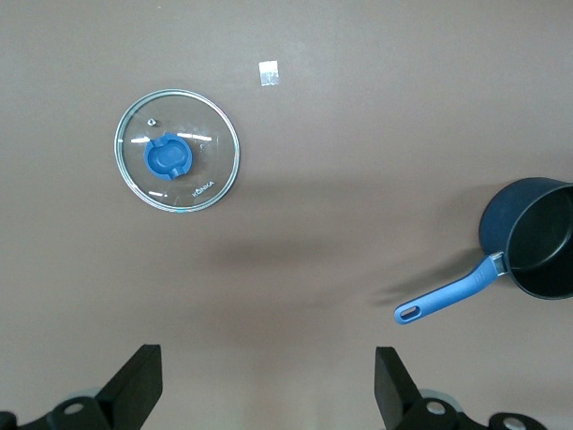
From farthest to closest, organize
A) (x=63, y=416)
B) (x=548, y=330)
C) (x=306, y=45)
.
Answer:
(x=548, y=330) > (x=306, y=45) > (x=63, y=416)

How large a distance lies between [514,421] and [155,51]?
52.4 centimetres

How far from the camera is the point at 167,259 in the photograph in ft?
1.821

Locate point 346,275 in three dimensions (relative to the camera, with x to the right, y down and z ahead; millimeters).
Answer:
(96, 96, 572)

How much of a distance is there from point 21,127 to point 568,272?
2.670 feet

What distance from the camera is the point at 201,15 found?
18.49 inches

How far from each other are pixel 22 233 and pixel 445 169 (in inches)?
24.85

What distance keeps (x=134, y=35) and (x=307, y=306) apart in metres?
0.460

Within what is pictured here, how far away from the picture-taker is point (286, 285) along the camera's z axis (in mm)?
572

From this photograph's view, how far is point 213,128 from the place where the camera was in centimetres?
50.4

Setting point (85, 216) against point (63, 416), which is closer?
point (63, 416)

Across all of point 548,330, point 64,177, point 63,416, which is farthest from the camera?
point 548,330

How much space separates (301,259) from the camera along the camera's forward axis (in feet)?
1.845

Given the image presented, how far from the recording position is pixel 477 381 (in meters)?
0.632

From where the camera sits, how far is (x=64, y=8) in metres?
0.462

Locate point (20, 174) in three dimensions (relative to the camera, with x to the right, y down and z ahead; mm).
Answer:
(-376, -57, 515)

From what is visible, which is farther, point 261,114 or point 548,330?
point 548,330

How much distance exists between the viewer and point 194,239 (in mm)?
548

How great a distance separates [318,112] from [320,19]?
119 mm

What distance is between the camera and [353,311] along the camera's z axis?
589 mm

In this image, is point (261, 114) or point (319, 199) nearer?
point (261, 114)

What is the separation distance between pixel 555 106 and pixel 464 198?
18.0cm

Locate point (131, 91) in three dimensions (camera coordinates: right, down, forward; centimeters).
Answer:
(-20.9, -16.7, 49.1)
